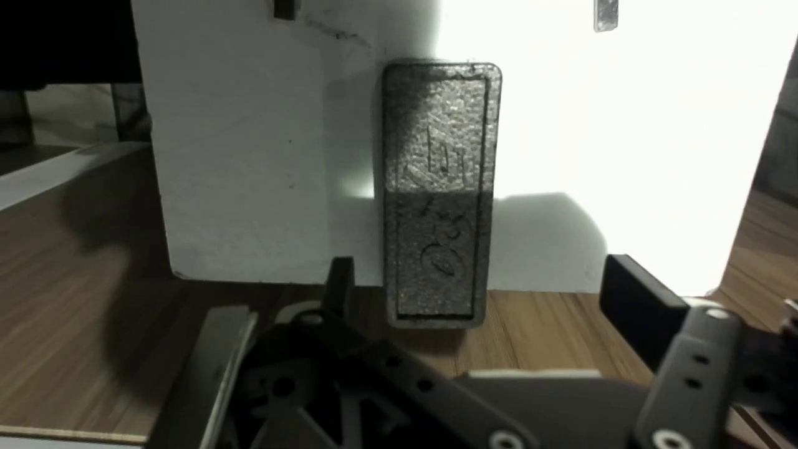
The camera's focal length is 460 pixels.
Q: Find the true width of the long rectangular block eraser. Use centimeters.
A: approx. 5.0 centimetres
Q: How much does the long rectangular block eraser measure along its longest side (centimeters)?
A: approx. 12.3 centimetres
